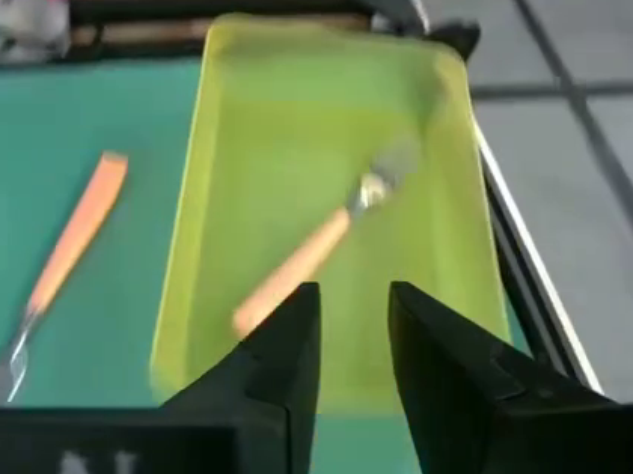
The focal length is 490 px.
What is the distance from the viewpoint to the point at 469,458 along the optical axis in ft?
0.226

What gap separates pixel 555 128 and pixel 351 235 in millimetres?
1526

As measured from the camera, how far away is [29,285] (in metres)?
0.298

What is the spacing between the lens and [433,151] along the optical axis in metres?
0.374

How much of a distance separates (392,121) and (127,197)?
210mm

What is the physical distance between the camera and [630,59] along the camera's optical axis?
184.0cm

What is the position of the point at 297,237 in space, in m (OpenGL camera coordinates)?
(-0.013, 0.000, -0.344)

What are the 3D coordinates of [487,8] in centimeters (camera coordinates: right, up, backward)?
(65.7, 88.0, -184.2)

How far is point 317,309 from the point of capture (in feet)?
0.299

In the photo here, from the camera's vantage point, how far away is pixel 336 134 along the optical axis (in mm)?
387

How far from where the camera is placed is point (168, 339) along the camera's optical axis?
10.25 inches

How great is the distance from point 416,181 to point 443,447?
1.004ft

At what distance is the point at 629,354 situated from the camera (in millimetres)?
1294

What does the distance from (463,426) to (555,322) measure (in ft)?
0.987

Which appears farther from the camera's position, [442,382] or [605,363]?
[605,363]

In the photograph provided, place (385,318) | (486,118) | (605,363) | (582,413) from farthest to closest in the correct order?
(486,118) → (605,363) → (385,318) → (582,413)

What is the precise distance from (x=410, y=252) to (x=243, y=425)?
321 millimetres

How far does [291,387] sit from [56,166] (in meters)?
0.329

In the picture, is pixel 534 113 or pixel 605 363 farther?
pixel 534 113

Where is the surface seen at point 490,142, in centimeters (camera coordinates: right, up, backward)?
(55.4, 30.3, -154.6)

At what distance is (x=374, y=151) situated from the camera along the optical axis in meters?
0.383

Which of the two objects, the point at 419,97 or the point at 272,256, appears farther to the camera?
the point at 419,97

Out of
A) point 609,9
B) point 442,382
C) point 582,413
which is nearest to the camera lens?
point 582,413
